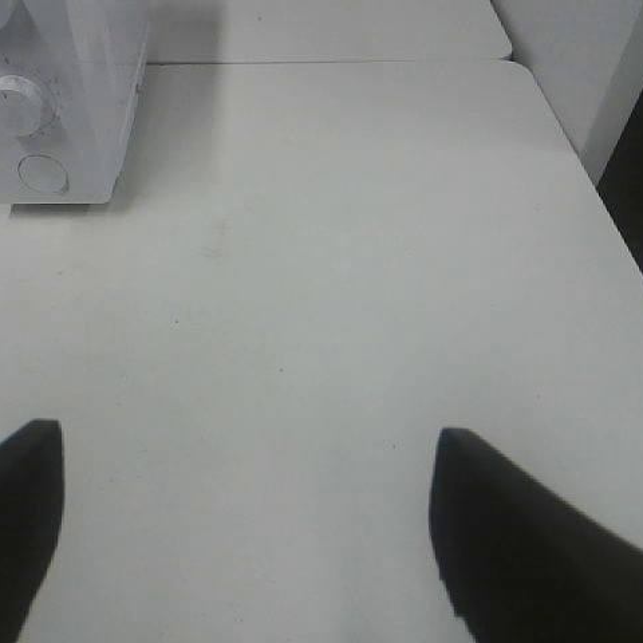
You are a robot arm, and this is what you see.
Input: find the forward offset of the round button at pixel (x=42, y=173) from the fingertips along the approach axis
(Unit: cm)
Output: 39 centimetres.
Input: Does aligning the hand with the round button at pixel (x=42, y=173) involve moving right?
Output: No.
